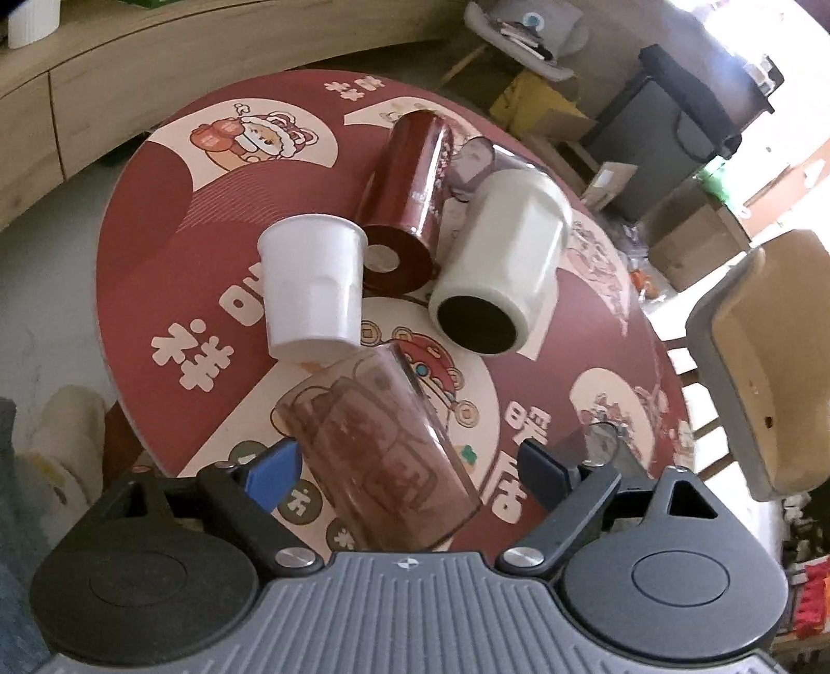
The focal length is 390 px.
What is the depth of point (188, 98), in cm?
54.2
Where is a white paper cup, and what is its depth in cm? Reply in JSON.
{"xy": [312, 253], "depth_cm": 18.2}
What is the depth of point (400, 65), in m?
1.29
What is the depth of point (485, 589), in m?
0.05
